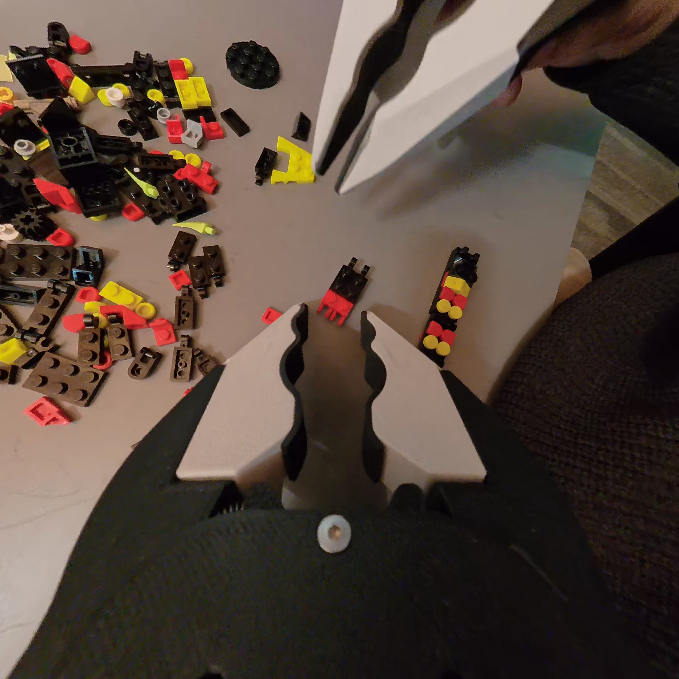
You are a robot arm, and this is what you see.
Q1. depth of the surface at (530, 277)
I need it in inches. Answer in JSON.
A1. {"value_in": 8}

Q2. depth of the surface at (660, 172)
I need it in inches. Answer in JSON.
A2. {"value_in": 60}

Q3. depth of the surface at (373, 500)
I need it in inches. Answer in JSON.
A3. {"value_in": 6}

